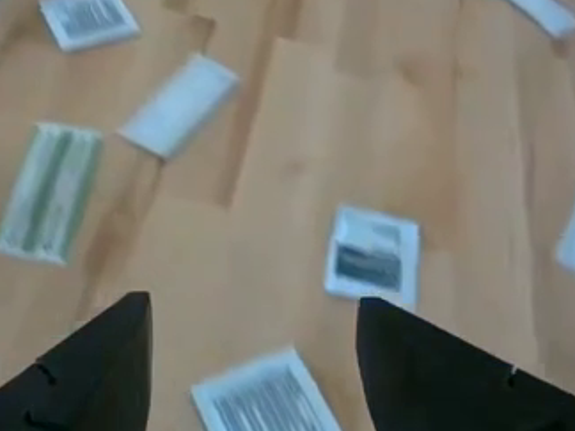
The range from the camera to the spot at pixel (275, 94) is 0.38 m.
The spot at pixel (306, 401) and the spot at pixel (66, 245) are 0.14 m apart.
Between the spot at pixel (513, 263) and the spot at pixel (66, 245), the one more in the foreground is the spot at pixel (66, 245).
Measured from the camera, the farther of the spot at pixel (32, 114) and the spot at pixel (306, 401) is the spot at pixel (32, 114).
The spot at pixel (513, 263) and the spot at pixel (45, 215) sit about 0.27 m from each other.
